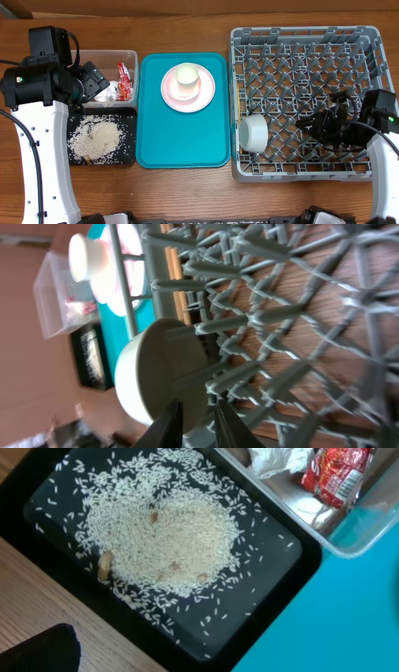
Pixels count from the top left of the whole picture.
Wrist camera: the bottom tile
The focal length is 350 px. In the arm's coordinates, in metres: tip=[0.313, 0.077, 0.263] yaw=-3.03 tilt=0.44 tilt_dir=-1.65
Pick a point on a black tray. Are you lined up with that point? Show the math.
Black tray: at (21, 487)
Where the gripper would land: (224, 546)
Error right in the image ≈ -0.194 m
Error up in the image ≈ 0.058 m
Image right, in the arm's axes = (cos(yaw), sin(yaw)) = (cos(-3.03), sin(-3.03)) = (-0.994, -0.111)
Image up, in the arm's axes = (-sin(yaw), cos(yaw)) = (0.111, -0.994)
Move = error right × image right + error up × image up = -0.194 × (-0.994, -0.111) + 0.058 × (0.111, -0.994) = (0.199, -0.036) m
New position = tip + move = (0.313, 0.077) + (0.199, -0.036) = (0.512, 0.041) m
Length of the move = √(0.199² + (-0.036)²) = 0.202 m
Lined up (within 0.02 m)? 0.202 ≥ 0.02, so no
